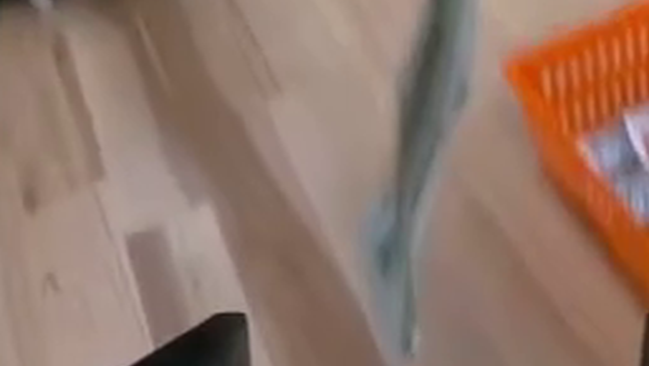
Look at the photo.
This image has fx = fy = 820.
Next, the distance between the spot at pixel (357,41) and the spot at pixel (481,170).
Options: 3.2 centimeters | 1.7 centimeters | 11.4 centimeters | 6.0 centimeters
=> 11.4 centimeters
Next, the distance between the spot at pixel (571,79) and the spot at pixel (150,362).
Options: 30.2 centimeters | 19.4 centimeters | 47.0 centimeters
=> 30.2 centimeters
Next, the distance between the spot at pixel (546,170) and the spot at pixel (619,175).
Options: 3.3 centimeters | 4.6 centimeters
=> 3.3 centimeters
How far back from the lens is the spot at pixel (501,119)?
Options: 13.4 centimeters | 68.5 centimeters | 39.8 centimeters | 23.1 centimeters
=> 39.8 centimeters
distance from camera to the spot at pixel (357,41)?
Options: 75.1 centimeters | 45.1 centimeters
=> 45.1 centimeters
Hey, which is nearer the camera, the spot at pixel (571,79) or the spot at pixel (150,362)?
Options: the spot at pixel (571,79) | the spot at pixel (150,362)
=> the spot at pixel (150,362)
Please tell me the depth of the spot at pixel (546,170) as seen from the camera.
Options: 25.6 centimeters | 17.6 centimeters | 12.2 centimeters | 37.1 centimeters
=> 37.1 centimeters
